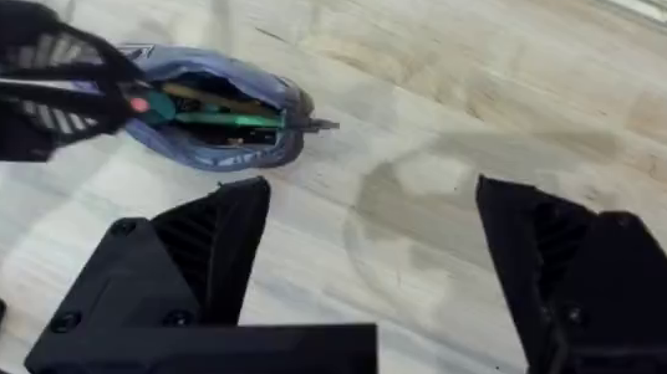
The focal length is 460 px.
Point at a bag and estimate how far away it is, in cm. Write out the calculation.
Location: (222, 147)
Edges: (217, 172), (231, 57)
Size in the image = sqrt((231 - 217)**2 + (172 - 57)**2) = 116 px
Real size ~ 10.2 cm
Depth = focal length * real size / size in the image = 460 * 10.2 / 116 = 40.4 cm
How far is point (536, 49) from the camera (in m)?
0.45
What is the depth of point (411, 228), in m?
0.46
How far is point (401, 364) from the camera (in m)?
0.46
